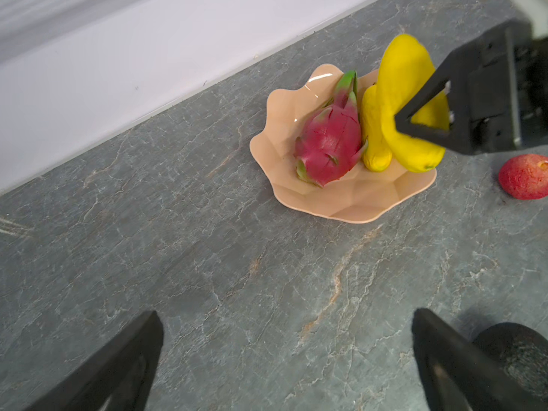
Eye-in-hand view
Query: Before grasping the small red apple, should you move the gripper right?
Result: yep
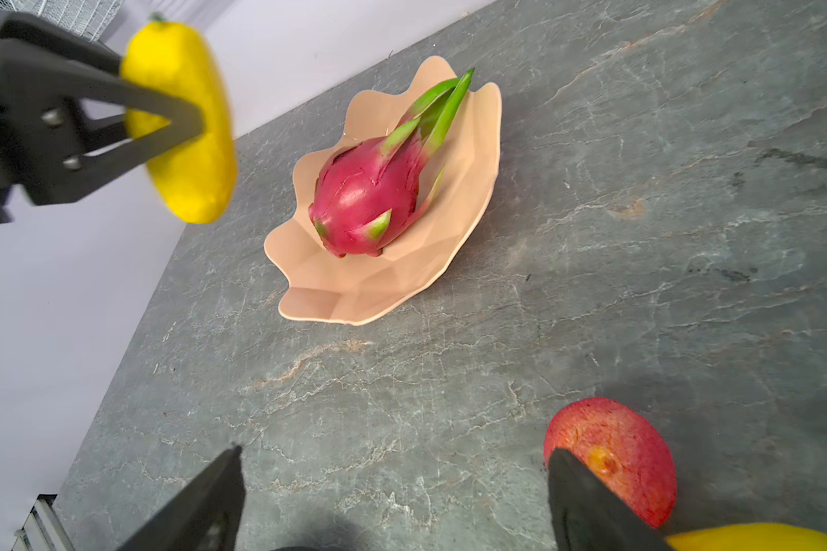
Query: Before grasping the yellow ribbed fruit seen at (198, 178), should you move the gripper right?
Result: nope
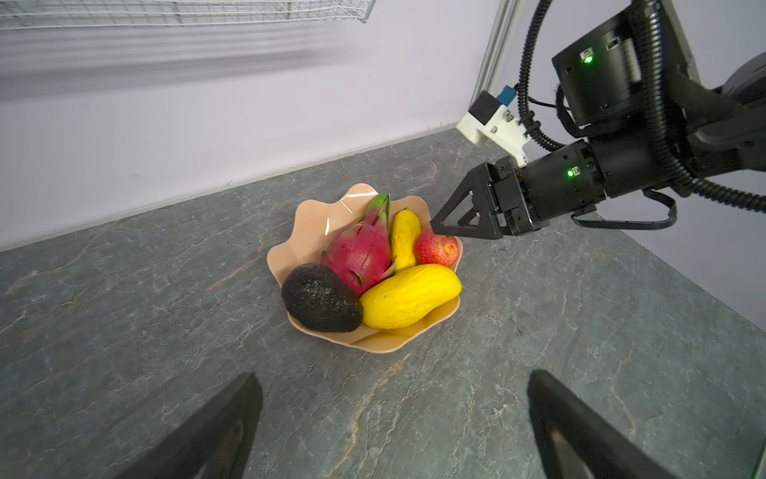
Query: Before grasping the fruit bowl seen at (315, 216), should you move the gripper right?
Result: nope
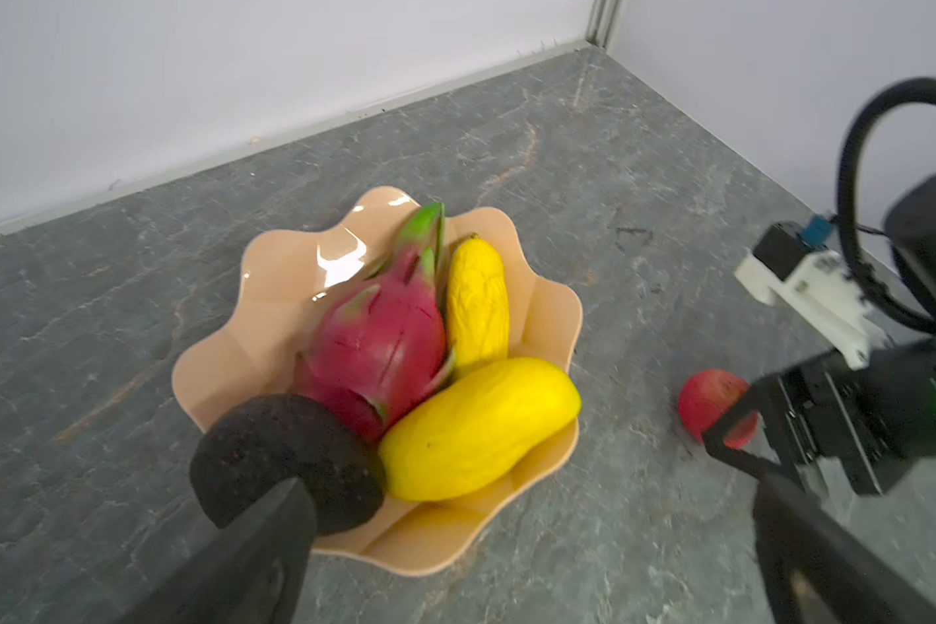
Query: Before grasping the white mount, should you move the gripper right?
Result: yep
